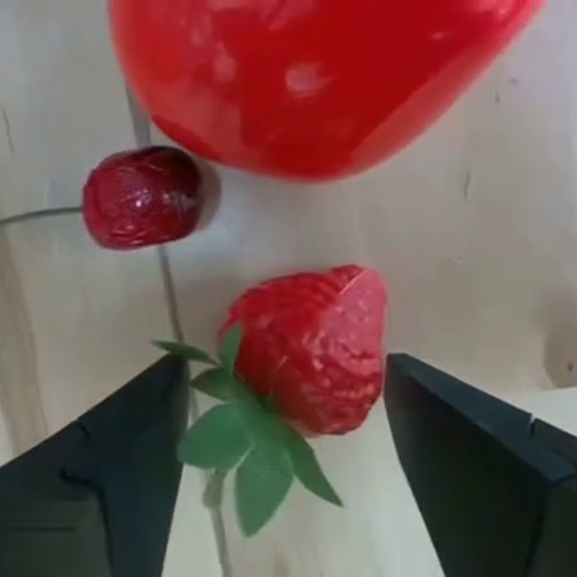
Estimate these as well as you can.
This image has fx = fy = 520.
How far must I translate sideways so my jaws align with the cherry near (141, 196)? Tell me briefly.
Estimate: 3.0 cm to the left.
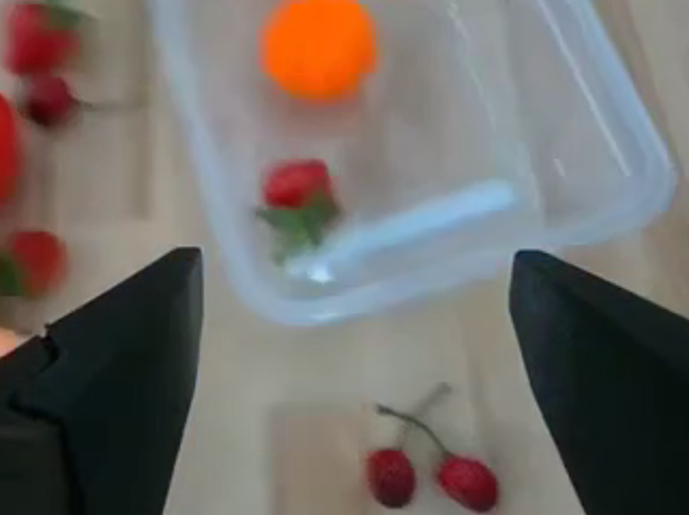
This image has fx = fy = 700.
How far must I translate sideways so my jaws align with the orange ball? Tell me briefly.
Estimate: 0.1 cm to the left.
